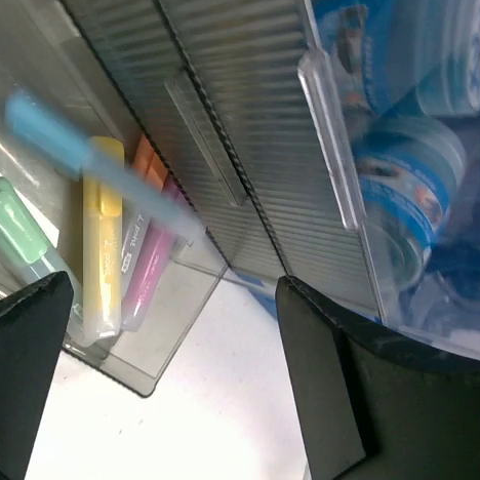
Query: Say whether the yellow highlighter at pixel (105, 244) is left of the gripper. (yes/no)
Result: Yes
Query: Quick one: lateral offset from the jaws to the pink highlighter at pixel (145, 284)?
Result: 2.3 cm left
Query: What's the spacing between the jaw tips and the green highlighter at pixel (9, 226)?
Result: 9.8 cm
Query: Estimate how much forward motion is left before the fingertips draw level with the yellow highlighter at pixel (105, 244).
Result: 6.3 cm
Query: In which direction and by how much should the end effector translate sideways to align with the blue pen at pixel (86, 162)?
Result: 4.7 cm left
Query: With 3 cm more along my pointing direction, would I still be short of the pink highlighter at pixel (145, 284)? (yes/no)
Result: Yes
